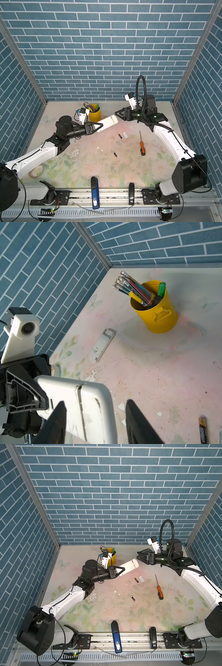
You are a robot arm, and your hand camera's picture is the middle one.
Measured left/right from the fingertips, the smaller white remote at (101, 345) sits 3 cm right.
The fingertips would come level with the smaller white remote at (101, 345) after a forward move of 38 cm.
